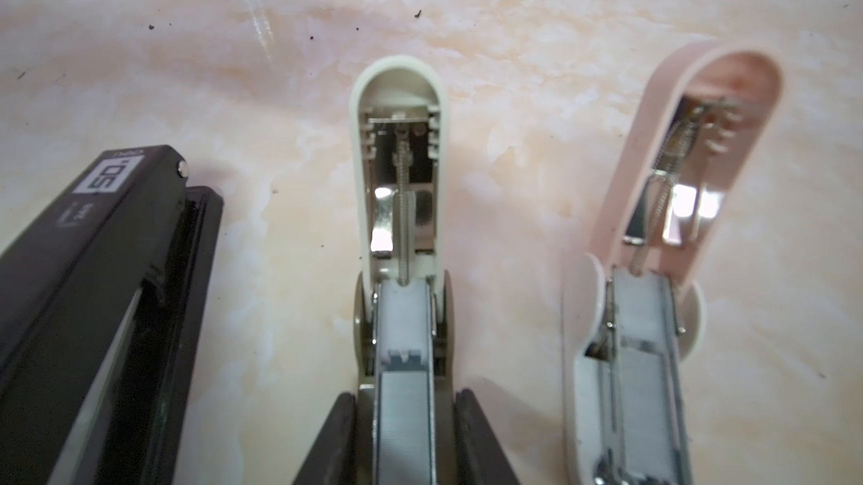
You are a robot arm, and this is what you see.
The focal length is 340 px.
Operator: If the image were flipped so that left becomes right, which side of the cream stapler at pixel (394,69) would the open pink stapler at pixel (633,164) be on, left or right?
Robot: left
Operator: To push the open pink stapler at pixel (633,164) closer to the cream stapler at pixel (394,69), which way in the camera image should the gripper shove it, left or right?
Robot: left
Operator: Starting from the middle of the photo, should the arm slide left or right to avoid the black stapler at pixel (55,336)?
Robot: right
